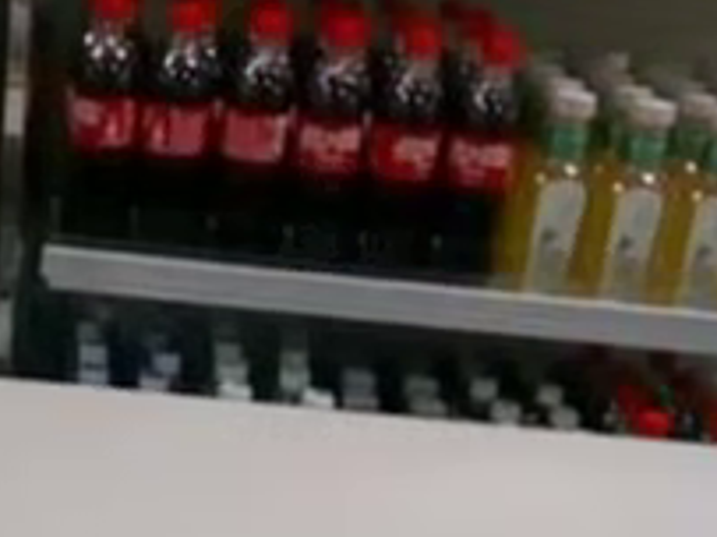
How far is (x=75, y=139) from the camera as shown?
1.062 meters

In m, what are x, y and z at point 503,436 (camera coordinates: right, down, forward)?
(0.075, 0.091, 0.641)

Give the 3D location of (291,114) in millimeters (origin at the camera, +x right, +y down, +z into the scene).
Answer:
(-66, -141, 1111)

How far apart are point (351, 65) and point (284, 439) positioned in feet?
1.917

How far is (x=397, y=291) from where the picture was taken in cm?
111.6

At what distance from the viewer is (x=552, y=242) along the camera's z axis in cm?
115.9

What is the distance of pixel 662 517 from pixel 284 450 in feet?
0.601

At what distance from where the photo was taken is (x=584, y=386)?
4.447ft

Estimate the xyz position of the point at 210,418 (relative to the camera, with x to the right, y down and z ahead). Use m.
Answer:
(-0.077, 0.077, 0.594)

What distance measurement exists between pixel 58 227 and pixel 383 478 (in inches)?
23.87

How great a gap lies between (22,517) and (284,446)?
0.151 m

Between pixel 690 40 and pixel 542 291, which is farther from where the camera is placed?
pixel 690 40

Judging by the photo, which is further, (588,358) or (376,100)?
(588,358)

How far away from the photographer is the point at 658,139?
3.765 ft

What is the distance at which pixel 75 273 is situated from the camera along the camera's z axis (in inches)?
41.81

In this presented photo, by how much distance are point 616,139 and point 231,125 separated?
0.361 metres

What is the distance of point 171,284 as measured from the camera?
1.087m

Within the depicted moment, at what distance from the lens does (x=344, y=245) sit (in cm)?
114.4

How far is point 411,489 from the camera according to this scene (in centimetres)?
56.0
